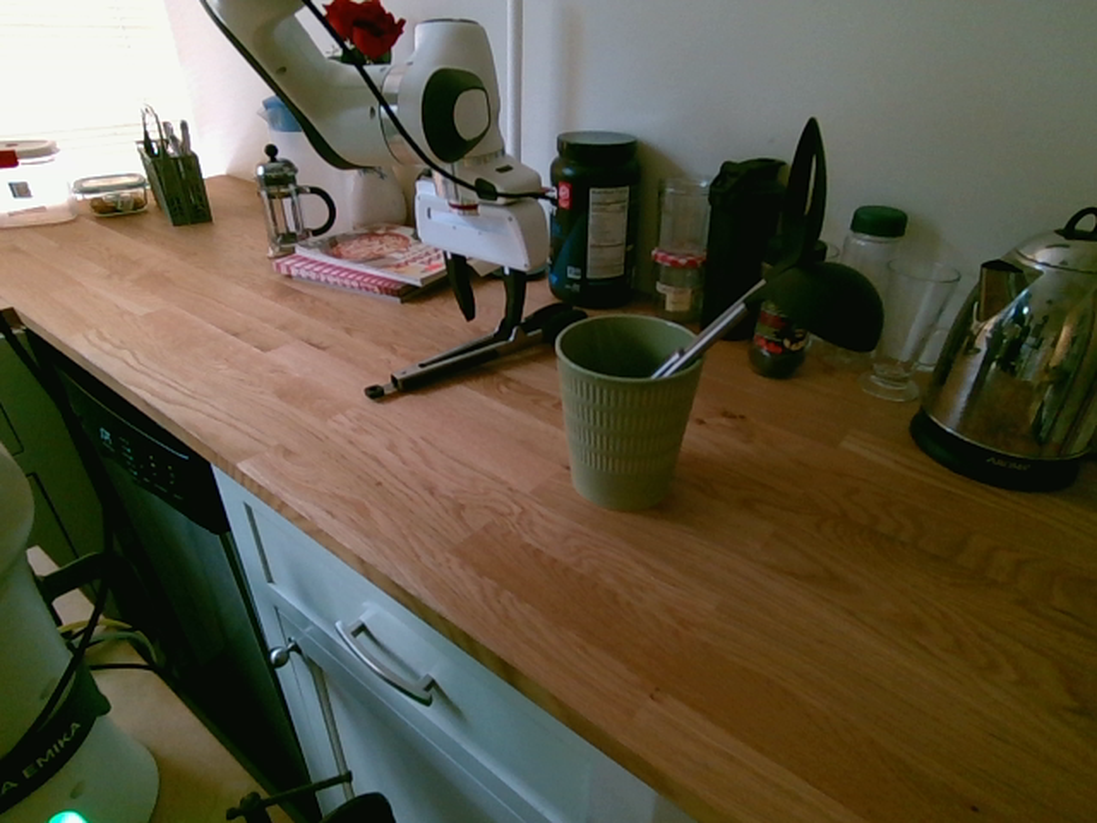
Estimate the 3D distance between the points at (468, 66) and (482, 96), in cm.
3.6
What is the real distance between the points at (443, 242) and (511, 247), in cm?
12.3
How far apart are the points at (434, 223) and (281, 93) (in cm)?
25.0
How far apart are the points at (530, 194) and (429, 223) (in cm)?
16.7
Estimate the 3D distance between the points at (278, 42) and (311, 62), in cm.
5.3
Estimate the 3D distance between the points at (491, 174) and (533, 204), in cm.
5.7
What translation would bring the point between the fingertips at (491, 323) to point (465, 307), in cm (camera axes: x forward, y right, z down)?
1.1, -3.5, -2.2
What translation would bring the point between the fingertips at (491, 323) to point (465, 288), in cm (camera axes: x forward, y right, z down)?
0.1, -3.4, -4.5
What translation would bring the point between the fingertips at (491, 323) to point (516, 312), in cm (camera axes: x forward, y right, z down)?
-4.7, 3.6, -0.7
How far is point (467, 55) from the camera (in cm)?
67.2
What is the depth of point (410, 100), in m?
0.620
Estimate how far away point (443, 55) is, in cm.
64.8
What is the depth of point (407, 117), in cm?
62.5
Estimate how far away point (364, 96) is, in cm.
63.7
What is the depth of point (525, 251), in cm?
74.8
